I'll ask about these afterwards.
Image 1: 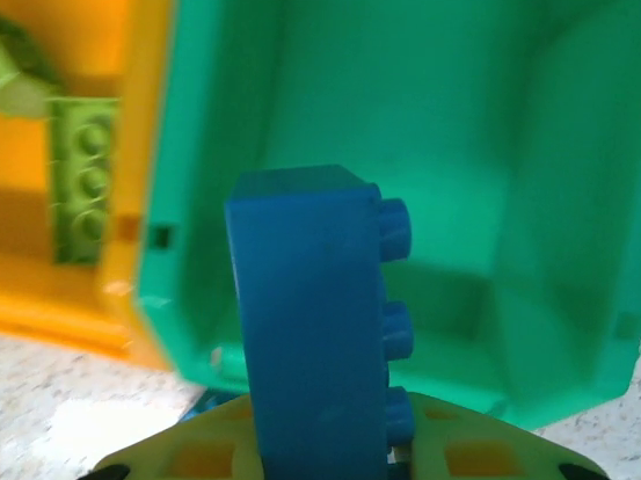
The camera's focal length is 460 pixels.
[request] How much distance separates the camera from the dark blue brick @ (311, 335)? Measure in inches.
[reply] Maybe 2.4 inches.
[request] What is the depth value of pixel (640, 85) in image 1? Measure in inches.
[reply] Looks like 4.3 inches.
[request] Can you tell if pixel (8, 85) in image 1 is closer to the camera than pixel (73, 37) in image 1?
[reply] Yes
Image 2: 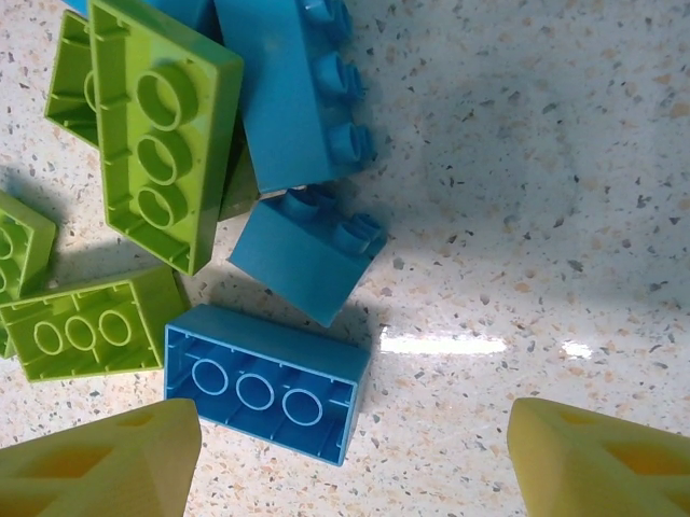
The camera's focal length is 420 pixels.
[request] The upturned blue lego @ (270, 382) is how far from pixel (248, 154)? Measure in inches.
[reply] I'd say 2.7 inches.
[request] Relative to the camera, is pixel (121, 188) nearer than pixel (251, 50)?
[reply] No
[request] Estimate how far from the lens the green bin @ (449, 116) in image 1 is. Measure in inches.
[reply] 6.9 inches.
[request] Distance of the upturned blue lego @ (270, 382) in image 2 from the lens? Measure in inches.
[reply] 5.1 inches or so.
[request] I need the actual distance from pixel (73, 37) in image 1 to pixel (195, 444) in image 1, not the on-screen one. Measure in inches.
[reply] Around 7.0 inches.
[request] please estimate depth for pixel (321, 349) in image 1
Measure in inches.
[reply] Roughly 2.4 inches from the viewpoint.
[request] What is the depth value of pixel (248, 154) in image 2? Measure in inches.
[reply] About 4.4 inches.
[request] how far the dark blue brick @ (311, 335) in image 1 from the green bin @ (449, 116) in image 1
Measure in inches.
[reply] It comes to 5.5 inches.
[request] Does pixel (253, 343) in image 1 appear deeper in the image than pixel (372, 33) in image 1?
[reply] No
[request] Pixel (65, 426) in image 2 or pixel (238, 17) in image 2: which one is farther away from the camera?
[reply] pixel (65, 426) in image 2
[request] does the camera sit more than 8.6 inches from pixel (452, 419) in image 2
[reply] No
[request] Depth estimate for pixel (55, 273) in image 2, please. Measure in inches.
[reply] The depth is 6.7 inches.
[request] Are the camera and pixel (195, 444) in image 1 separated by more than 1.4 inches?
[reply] Yes
